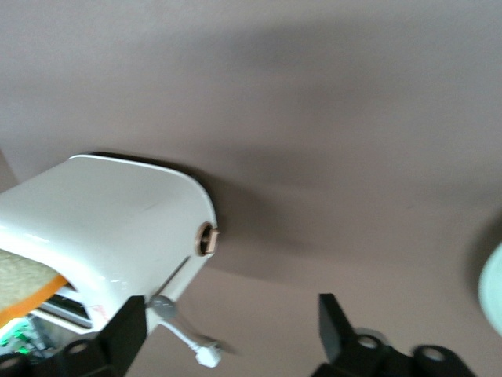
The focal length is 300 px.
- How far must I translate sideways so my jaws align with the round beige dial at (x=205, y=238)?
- Left 0.046 meters.
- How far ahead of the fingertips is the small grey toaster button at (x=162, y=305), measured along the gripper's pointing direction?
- 0.098 meters.
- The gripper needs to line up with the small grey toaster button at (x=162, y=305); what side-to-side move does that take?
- Left 0.070 meters.
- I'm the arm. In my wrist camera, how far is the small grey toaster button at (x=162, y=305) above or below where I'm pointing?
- Down 0.060 meters.
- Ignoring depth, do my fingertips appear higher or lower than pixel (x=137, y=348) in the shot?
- Higher.
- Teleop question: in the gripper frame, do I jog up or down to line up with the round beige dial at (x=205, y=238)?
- Down.
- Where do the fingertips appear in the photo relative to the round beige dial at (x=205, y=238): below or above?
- Below.
